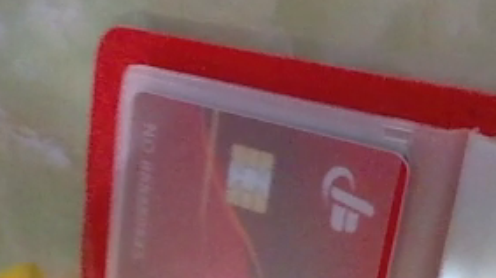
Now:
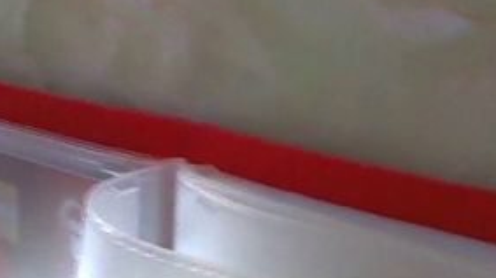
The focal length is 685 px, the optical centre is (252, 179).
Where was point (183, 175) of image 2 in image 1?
[473, 145]
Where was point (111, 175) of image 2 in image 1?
[393, 144]
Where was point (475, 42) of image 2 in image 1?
out of view
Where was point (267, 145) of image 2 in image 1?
out of view
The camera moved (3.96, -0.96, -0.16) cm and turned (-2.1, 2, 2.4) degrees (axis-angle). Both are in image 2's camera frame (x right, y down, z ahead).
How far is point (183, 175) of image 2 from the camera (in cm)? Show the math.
Same point in image 1: (473, 145)
Lens distortion: small
With the camera's turn undone = (473, 145) rotated by (2.1, -2, -2.4) degrees = (445, 112)
Disparity in x = 445 - 183 = 262 px
Pixels from centre = 445 - 252 = 193 px
Depth = (focal length × move right - pixels from centre × move ahead) / disparity = (685 × 3.96 - 193 × (-0.16)) / 262 = (2712.6 - (-30.88)) / 262 = 2743.48 / 262 = 10.5 cm
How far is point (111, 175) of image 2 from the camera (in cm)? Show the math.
Same point in image 1: (393, 144)
Lens distortion: small
With the camera's turn undone = (393, 144) rotated by (2.1, -2, -2.4) degrees = (366, 114)
Disparity in x = 366 - 111 = 255 px
Pixels from centre = 366 - 252 = 114 px
Depth = (focal length × move right - pixels from centre × move ahead) / disparity = (685 × 3.96 - 114 × (-0.16)) / 255 = (2712.6 - (-18.24)) / 255 = 2730.84 / 255 = 10.7 cm
